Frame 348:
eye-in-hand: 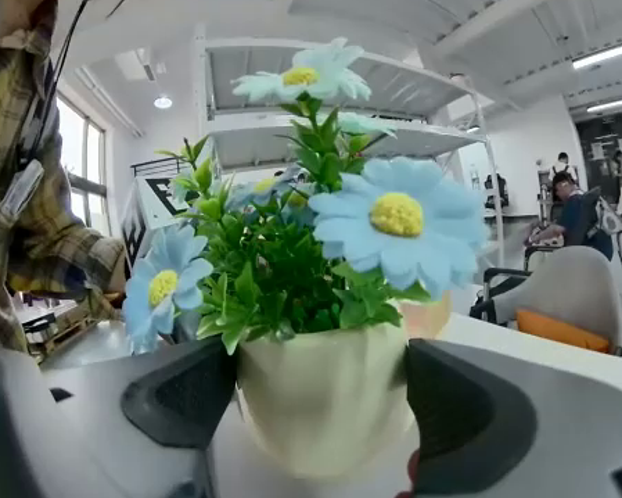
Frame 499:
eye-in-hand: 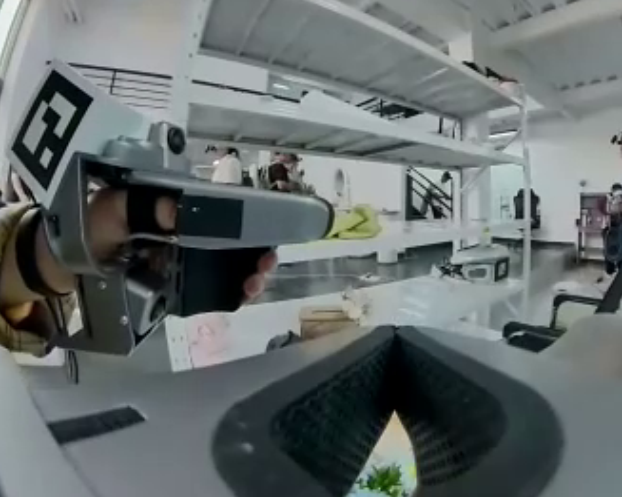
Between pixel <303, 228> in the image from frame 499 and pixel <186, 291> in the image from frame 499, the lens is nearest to pixel <303, 228> in the image from frame 499.
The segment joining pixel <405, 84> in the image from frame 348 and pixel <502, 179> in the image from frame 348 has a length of 4.0 metres.
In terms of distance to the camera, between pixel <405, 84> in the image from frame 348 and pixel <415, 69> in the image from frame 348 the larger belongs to pixel <405, 84> in the image from frame 348.
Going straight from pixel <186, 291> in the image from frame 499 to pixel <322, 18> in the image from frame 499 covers 1.1 metres.
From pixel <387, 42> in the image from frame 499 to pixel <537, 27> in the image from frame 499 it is 2.0 metres.
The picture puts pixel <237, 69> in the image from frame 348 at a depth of 0.9 metres.
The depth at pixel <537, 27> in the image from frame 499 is 1.5 metres.
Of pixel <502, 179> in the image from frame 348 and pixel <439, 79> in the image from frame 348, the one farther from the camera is pixel <502, 179> in the image from frame 348.
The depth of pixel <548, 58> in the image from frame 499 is 2.1 metres.
